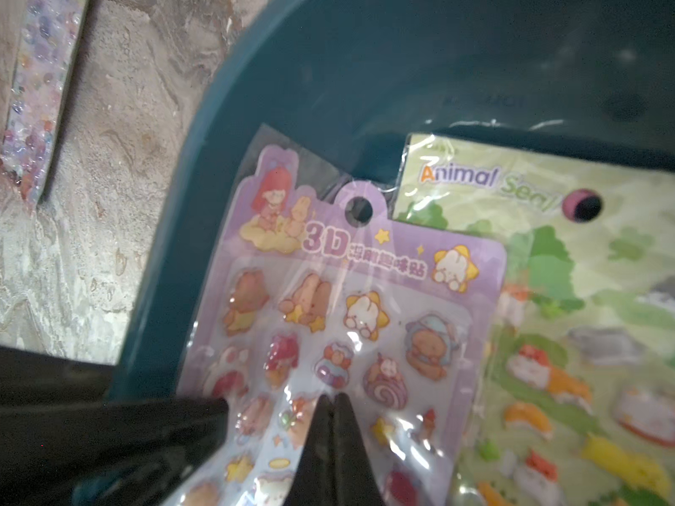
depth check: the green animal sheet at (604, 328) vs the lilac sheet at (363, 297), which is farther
the lilac sheet

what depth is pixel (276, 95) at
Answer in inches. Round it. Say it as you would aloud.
three inches

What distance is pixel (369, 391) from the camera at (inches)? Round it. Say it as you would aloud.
four inches

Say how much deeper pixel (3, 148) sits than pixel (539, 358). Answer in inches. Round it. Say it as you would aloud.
eight inches

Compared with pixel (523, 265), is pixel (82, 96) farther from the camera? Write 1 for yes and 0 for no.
1

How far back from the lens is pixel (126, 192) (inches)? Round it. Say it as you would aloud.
seven inches

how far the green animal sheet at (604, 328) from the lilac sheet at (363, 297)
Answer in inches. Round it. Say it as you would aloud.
three inches

